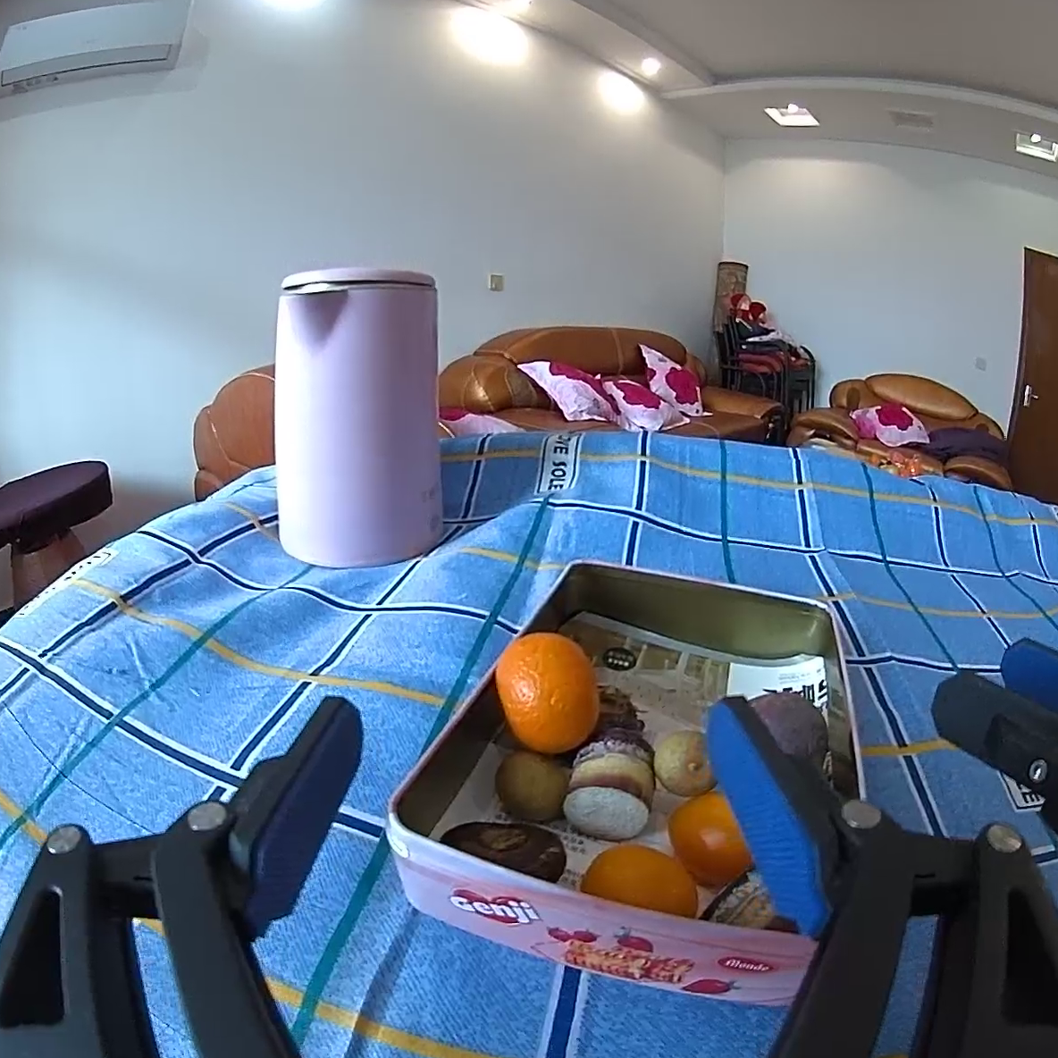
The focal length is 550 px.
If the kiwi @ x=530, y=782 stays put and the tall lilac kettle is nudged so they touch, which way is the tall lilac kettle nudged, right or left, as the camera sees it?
Right
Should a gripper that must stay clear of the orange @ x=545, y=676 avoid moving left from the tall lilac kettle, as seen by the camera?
No
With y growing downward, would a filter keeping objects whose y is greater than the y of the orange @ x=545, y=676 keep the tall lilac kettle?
No
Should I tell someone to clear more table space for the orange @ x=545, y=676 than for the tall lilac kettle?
No
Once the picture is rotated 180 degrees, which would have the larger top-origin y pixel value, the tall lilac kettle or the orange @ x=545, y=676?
The tall lilac kettle
